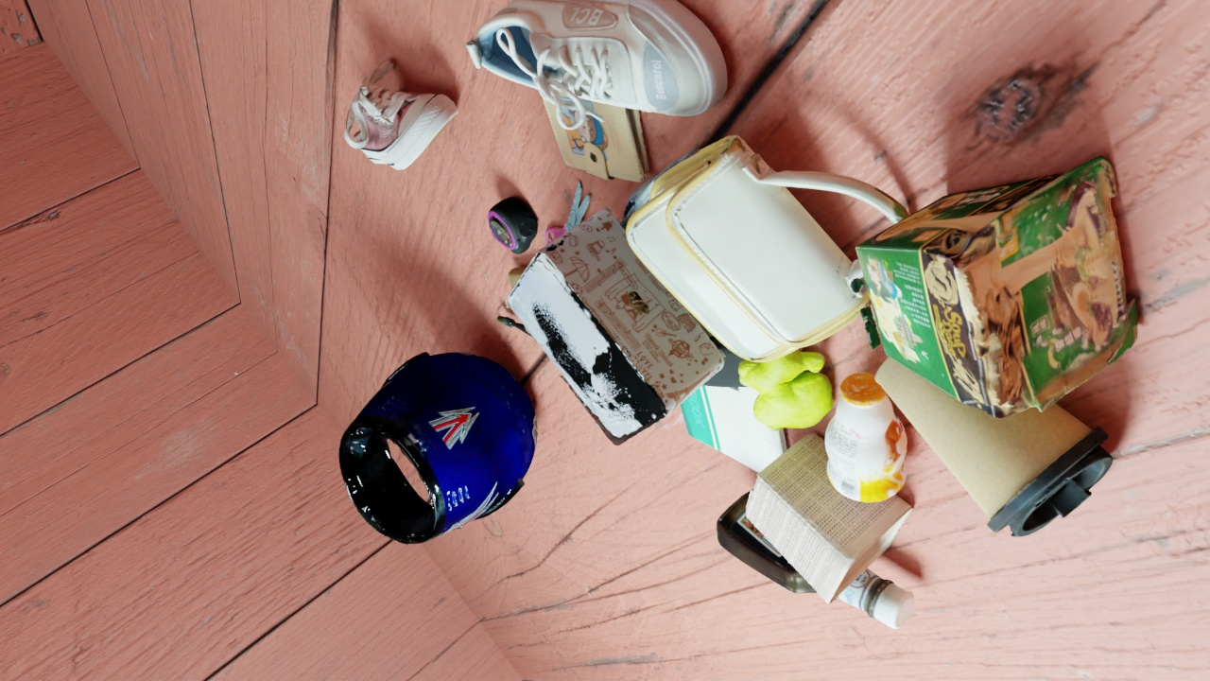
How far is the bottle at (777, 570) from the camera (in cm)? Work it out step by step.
Edges: (722, 512), (905, 624)
Actual span ≈ 20.6 cm
Apparent span = √((905 − 722)² + (624 − 512)²) = 215 px
Focal length ≈ 870 px
Distance = focal length × actual span / apparent span = 870 × 20.6 / 215 = 83.4 cm
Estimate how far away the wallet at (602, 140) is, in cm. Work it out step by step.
Edges: (543, 101), (644, 179)
Actual span ≈ 11.4 cm
Apparent span = √((644 − 543)² + (179 − 101)²) = 128 px
Distance = focal length × actual span / apparent span = 870 × 11.4 / 128 = 77.5 cm
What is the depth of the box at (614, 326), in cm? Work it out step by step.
Edges: (546, 246), (674, 409)
Actual span ≈ 19.8 cm
Apparent span = √((674 − 546)² + (409 − 246)²) = 207 px
Distance = focal length × actual span / apparent span = 870 × 19.8 / 207 = 83.2 cm
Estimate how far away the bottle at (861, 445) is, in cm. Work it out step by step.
Edges: (866, 372), (866, 502)
Actual span ≈ 10.4 cm
Apparent span = 502 − 372 = 130 px
Distance = focal length × actual span / apparent span = 870 × 10.4 / 130 = 69.6 cm
